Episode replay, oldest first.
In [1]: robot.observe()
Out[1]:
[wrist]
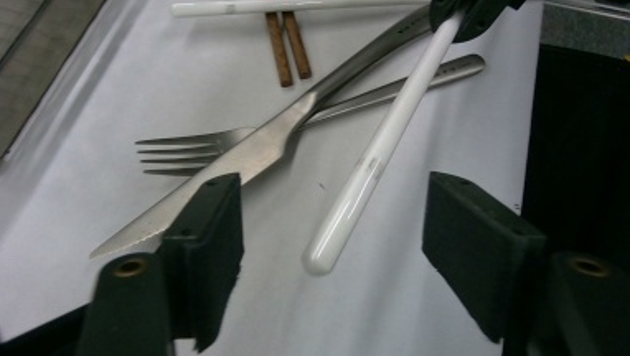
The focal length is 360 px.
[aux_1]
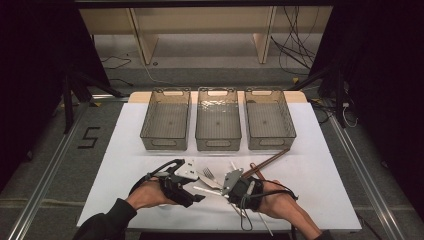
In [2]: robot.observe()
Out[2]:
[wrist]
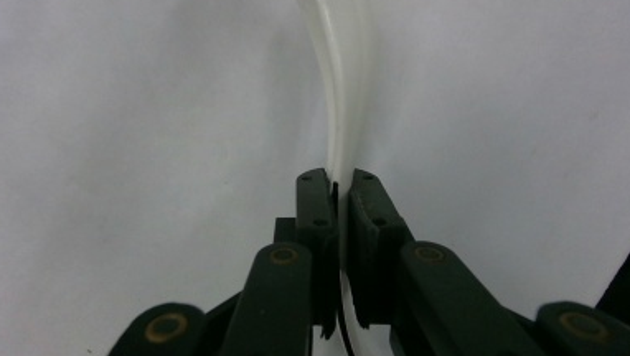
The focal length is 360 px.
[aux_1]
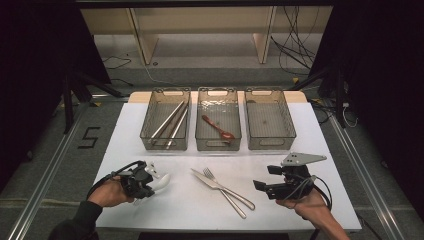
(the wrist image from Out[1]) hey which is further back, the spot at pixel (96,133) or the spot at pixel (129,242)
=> The spot at pixel (96,133) is further away.
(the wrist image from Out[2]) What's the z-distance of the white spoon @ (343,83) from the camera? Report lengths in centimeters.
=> I'd estimate 9.8 centimeters.
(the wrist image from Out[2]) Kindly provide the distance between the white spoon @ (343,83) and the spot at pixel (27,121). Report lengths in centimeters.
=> It comes to 10.8 centimeters.
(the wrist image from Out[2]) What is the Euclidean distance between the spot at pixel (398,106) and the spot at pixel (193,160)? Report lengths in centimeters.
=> My estimate is 7.1 centimeters.
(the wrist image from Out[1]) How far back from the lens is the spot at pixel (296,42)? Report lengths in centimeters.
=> I'd estimate 20.2 centimeters.
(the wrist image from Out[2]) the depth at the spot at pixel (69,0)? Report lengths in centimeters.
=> Around 11.6 centimeters.
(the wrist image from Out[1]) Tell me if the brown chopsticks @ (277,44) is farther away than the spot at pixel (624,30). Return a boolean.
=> false
